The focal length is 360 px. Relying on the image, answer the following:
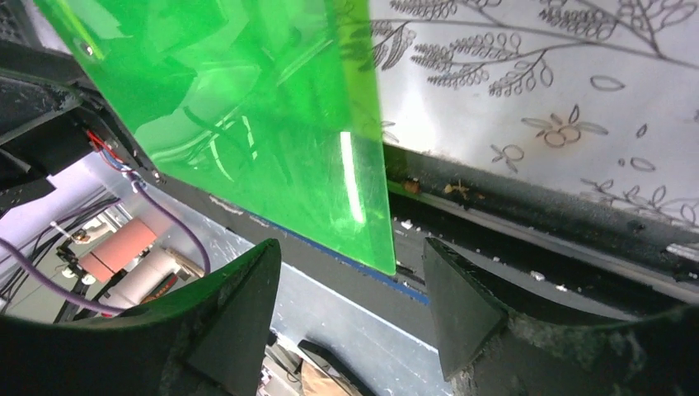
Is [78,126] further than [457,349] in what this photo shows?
Yes

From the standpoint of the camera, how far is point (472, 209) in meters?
0.147

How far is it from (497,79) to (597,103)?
0.079ft

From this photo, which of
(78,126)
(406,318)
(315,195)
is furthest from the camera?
(78,126)

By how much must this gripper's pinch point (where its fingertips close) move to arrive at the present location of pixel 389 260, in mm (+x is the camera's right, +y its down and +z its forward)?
(21, 14, 47)

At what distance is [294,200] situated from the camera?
21.1 centimetres

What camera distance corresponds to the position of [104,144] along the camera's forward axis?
15.31 inches

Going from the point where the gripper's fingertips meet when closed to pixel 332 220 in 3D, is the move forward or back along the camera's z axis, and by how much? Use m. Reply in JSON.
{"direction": "forward", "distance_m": 0.053}

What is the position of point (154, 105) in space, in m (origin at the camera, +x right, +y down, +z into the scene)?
(-0.132, -0.064, 0.235)

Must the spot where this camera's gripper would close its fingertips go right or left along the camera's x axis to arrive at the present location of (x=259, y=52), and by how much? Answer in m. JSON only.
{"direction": "left", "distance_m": 0.037}

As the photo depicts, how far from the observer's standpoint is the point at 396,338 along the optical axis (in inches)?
10.84

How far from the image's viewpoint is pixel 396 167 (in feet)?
0.508

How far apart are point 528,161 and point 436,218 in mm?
57

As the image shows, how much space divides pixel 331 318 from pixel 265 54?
27.3 cm

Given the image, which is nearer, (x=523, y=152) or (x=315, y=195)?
(x=523, y=152)

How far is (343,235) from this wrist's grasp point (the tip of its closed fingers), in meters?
0.060

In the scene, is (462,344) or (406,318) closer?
(462,344)

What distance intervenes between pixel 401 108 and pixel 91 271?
2.615 feet

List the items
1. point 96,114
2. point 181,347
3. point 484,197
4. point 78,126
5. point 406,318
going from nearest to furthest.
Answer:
point 181,347, point 484,197, point 406,318, point 96,114, point 78,126

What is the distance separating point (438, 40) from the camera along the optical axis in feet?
0.316

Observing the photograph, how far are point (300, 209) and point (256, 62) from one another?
0.094m

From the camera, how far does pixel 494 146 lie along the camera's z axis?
10.9 cm

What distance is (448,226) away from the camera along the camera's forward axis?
153 millimetres

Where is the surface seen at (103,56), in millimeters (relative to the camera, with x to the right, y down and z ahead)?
(-161, -94, 228)

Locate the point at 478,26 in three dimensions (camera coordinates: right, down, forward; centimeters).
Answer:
(3.1, -4.4, 8.8)

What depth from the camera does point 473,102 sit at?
0.338 feet
